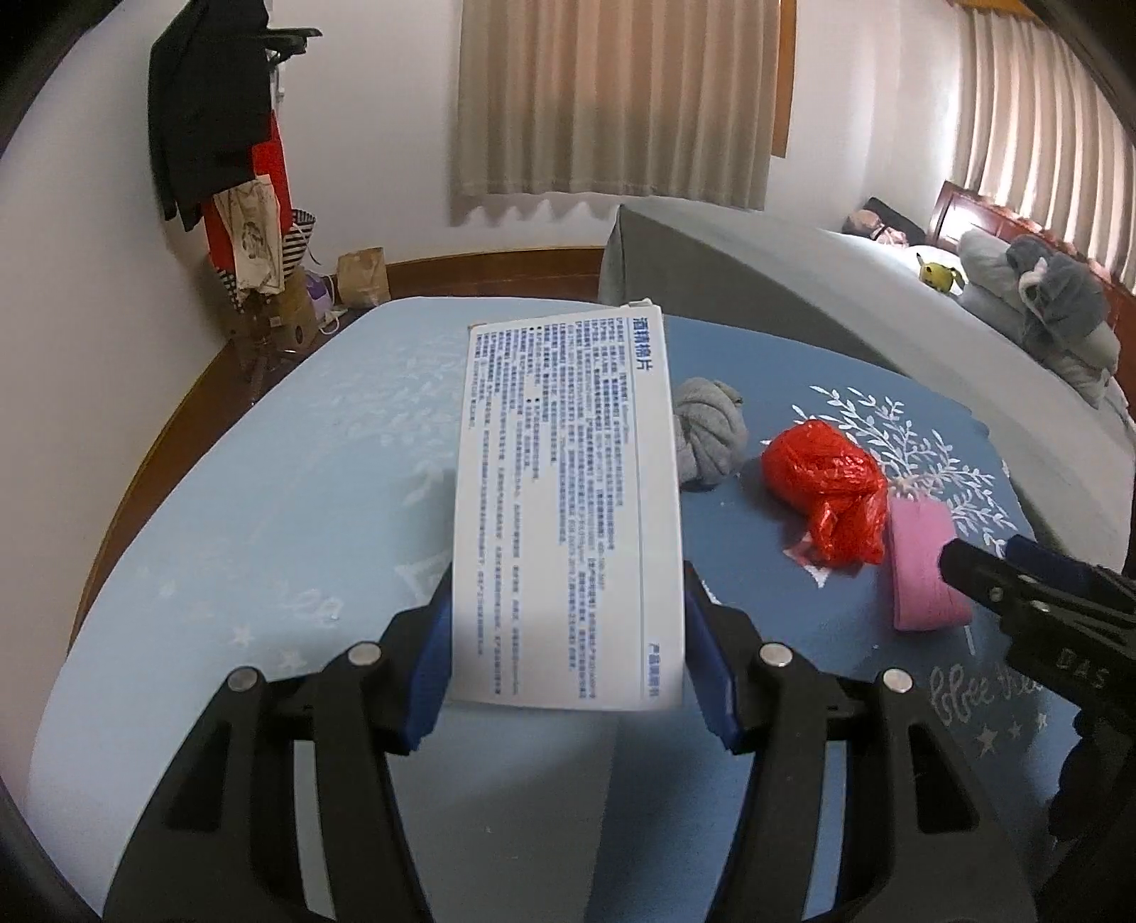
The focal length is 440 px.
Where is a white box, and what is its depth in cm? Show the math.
Pixel: (568, 512)
Opposite edges: (454, 504), (679, 507)
Size in the image = sqrt((679 - 454)^2 + (507 - 504)^2) = 225 px
Real size ≈ 5.2 cm
Distance = focal length * real size / size in the image = 440 * 5.2 / 225 = 10.2 cm
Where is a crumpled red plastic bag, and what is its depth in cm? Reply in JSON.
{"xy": [827, 489], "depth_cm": 16.1}
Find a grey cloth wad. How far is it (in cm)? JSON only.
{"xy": [710, 433], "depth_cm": 18.2}
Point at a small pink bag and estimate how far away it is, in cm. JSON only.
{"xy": [919, 568], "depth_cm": 14.2}
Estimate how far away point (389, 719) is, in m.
0.060
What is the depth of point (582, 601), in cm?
9.1
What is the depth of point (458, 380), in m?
0.265
